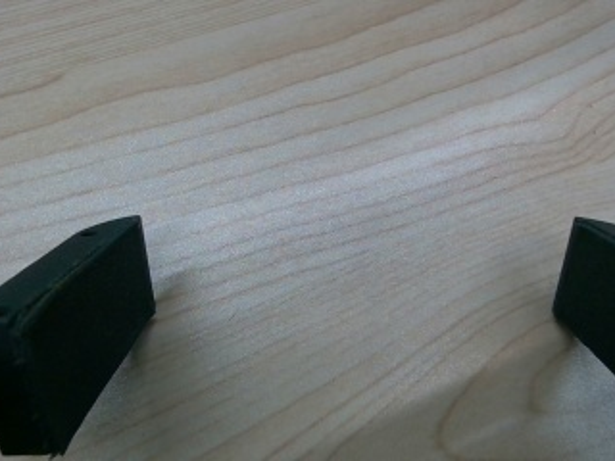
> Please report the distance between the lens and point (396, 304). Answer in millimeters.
Roughly 120 millimeters.
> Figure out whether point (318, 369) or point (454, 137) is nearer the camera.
Point (318, 369).
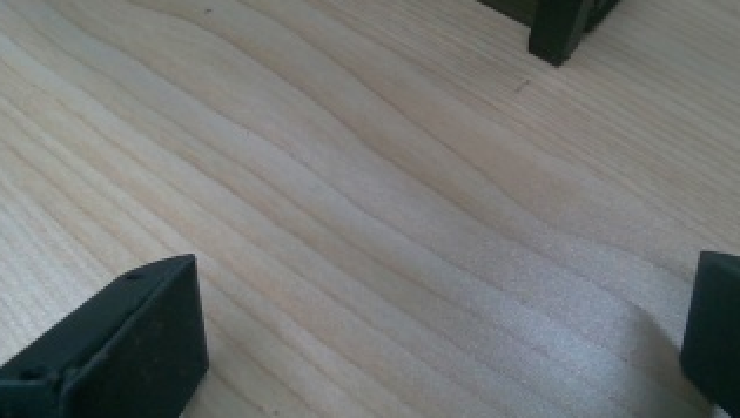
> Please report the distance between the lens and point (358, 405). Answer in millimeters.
Roughly 87 millimeters.
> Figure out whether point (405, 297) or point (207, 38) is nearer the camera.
Point (405, 297).
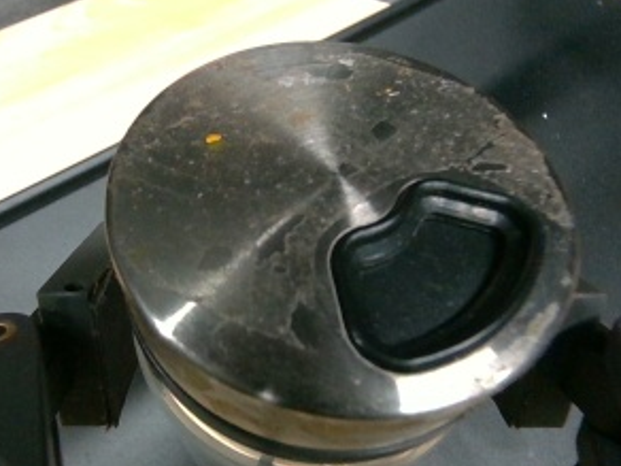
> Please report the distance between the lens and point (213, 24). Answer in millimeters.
Roughly 273 millimeters.
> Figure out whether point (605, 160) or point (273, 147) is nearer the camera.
Point (273, 147).
